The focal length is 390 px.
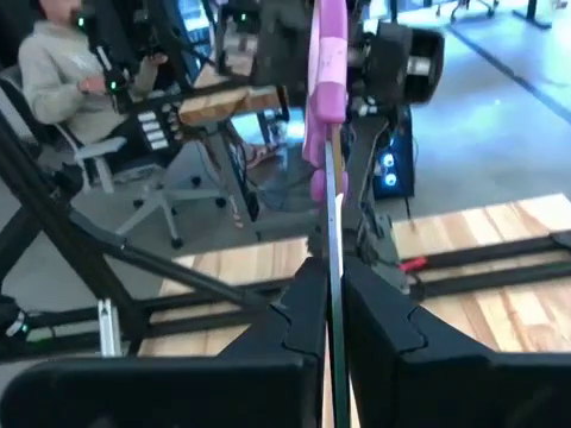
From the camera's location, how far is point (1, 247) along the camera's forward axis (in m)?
0.623

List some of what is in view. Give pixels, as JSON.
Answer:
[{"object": "thin metal blades", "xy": [330, 238]}]

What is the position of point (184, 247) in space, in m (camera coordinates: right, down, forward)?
(-0.516, 0.175, 2.032)

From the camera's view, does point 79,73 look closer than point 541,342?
No

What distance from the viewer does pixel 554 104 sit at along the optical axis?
8.257 ft

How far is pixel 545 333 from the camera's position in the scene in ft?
1.631

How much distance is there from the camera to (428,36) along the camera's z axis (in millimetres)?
304

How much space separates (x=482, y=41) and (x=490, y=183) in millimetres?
2506

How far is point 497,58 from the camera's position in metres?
3.335

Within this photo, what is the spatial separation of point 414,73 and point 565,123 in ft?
8.624

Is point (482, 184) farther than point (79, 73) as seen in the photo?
Yes

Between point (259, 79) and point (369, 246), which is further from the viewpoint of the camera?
point (369, 246)

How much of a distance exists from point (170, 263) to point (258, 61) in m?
0.389

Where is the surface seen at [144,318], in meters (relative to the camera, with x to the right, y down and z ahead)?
(-0.235, 0.174, 0.658)

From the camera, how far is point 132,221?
222.2 cm

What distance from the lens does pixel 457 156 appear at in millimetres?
2304

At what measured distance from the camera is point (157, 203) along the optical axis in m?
2.206

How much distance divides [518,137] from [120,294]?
2477mm
